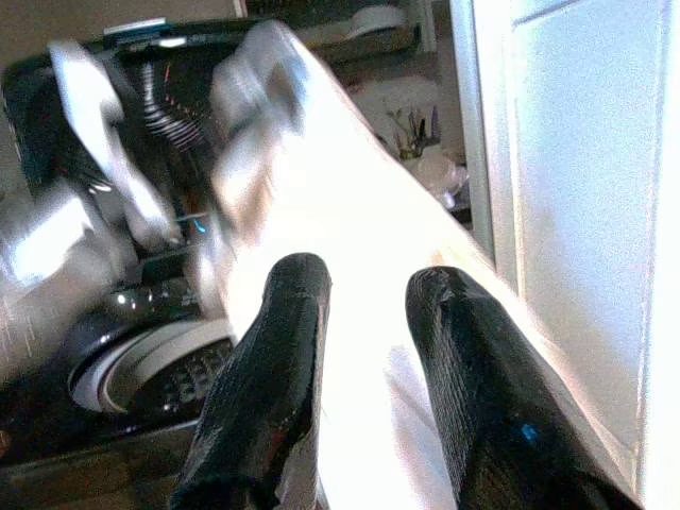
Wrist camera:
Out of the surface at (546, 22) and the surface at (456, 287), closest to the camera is the surface at (456, 287).
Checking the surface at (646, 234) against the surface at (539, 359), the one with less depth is the surface at (539, 359).
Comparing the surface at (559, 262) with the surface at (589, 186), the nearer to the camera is the surface at (589, 186).
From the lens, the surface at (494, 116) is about 34.5 cm away.
